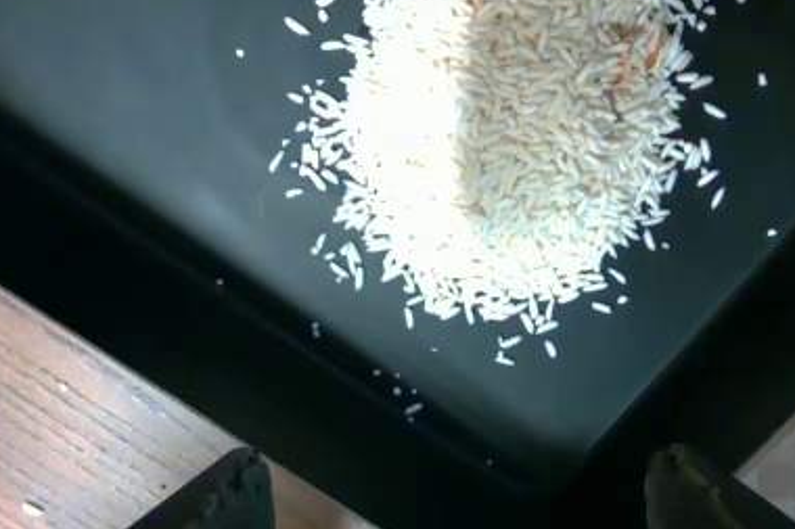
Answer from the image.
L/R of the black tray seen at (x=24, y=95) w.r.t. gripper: left
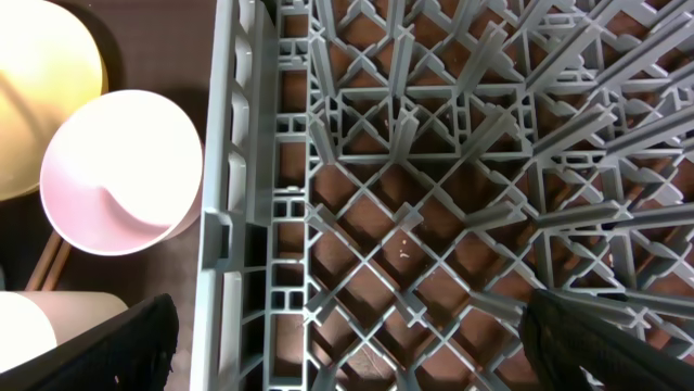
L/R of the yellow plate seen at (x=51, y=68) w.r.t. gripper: left
